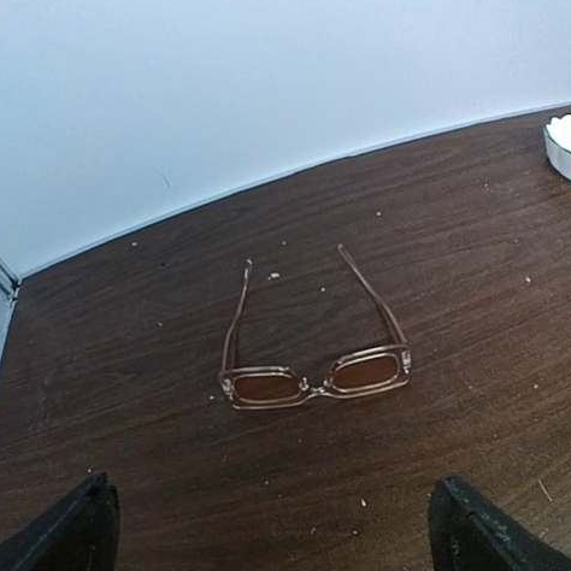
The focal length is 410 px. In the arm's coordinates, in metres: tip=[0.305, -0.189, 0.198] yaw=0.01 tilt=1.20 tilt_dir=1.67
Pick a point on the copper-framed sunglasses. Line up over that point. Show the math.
Copper-framed sunglasses: pixel (365, 372)
Going straight down, the gripper lands at: (333, 566)
Offset right in the image ≈ 0.034 m
Offset up in the image ≈ 0.135 m
Image right, in the arm's axes = (cos(yaw), sin(yaw)) = (cos(0.01), sin(0.01)) = (1.000, 0.010)
Image up, in the arm's axes = (-sin(yaw), cos(yaw)) = (-0.010, 1.000)
Move = offset right · image right + offset up · image up = 0.034 · (1.000, 0.010) + 0.135 · (-0.010, 1.000) = (0.033, 0.135) m
New position = tip + move = (0.305, -0.189) + (0.033, 0.135) = (0.338, -0.054) m
Length of the move = √(0.033² + 0.135²) = 0.139 m
Lined up before moving (within 0.02 m)? 0.139 ≥ 0.02, so no
